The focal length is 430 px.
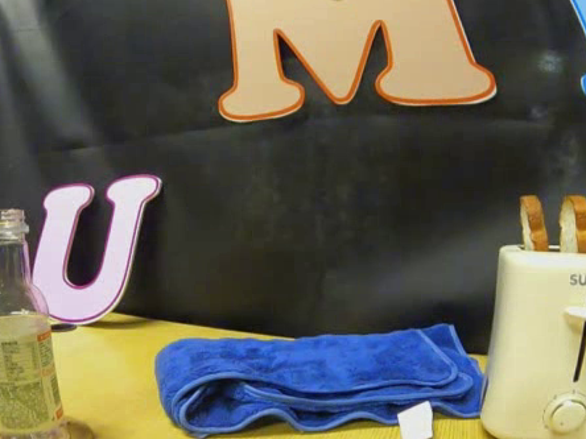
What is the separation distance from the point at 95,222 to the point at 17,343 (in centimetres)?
60.2

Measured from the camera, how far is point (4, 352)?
9.09 inches

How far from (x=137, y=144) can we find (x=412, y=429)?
0.678 m

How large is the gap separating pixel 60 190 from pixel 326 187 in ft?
1.918

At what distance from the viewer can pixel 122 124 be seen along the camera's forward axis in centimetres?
74.4

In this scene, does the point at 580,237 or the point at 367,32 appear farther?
the point at 367,32

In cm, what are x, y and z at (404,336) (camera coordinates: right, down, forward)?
(15.6, 17.5, 54.1)

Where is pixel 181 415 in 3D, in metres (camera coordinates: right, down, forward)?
(-0.092, 0.190, 0.315)

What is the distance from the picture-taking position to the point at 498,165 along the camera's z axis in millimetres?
512

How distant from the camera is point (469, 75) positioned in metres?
0.503

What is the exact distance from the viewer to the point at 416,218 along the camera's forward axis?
56.7 cm

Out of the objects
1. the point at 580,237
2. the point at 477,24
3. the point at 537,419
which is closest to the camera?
the point at 537,419

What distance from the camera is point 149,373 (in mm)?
471

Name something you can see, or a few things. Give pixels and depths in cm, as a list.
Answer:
- bottle [15,347]: 23.6 cm

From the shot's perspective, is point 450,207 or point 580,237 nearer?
point 580,237

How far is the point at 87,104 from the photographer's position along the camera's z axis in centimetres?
77.5

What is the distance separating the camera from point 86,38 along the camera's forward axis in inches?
29.75

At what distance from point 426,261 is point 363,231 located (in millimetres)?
102
